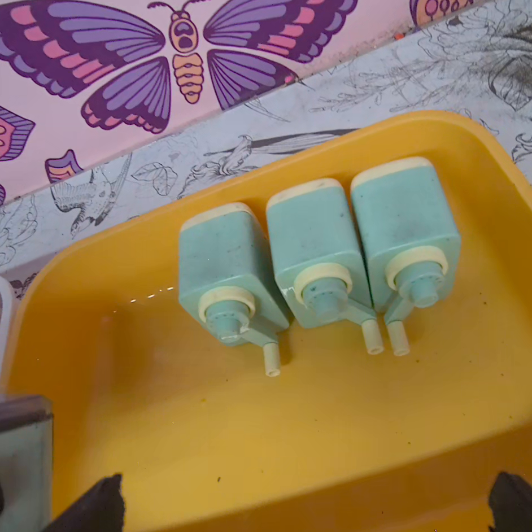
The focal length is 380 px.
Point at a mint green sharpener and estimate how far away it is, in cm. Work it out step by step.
Pixel: (318, 260)
Edge pixels: (277, 283), (363, 262)
Apparent size = √((363 - 277)² + (283 - 262)²) = 89 px
Physical size ≈ 5.3 cm
Distance = focal length · physical size / apparent size = 380 · 5.3 / 89 = 22.6 cm
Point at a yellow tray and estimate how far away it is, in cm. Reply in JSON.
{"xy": [306, 485], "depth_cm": 24.4}
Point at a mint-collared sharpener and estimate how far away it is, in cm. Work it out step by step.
Pixel: (408, 229)
Edge pixels: (366, 264), (460, 244)
Apparent size = √((460 - 366)² + (264 - 244)²) = 96 px
Physical size ≈ 5.3 cm
Distance = focal length · physical size / apparent size = 380 · 5.3 / 96 = 21.0 cm
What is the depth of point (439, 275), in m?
0.211
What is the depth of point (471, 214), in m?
0.284
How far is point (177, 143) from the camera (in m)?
0.441
